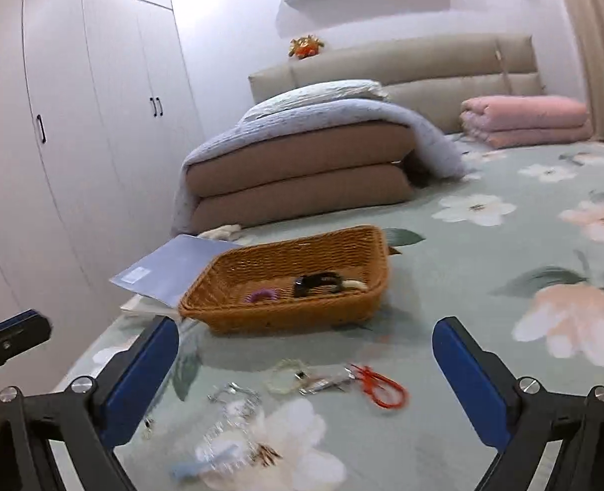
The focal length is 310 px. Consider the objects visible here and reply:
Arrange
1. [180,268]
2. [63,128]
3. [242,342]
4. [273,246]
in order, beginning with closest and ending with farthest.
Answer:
[242,342] < [273,246] < [180,268] < [63,128]

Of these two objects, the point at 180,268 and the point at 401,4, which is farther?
the point at 401,4

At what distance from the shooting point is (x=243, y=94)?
1.97 m

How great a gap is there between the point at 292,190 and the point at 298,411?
601 millimetres

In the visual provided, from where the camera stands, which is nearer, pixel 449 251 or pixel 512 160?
pixel 449 251

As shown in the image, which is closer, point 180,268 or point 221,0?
point 180,268

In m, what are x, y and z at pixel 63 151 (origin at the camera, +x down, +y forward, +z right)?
(-0.389, 0.985, -1.031)

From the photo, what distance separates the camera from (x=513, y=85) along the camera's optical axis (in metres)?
1.36

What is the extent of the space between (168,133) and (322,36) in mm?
1192

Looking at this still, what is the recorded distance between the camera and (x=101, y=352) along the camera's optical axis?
428mm

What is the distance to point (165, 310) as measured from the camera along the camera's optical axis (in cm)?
49.6

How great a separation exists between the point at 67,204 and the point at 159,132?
0.83 meters

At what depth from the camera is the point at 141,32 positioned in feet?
4.66

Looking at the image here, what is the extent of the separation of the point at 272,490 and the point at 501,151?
1.32m

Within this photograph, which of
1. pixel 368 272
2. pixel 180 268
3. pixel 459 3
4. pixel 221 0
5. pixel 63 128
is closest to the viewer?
pixel 368 272

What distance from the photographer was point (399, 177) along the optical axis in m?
0.75

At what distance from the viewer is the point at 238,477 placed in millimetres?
212

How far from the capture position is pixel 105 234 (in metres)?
1.23

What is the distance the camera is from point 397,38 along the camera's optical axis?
1.59m

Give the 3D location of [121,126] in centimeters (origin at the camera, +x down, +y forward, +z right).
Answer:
(-61.9, 134.4, -96.0)

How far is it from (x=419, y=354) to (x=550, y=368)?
0.15 metres

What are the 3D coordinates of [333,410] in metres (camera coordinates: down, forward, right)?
(0.161, 0.268, 0.030)

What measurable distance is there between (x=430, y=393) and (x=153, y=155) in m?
1.80
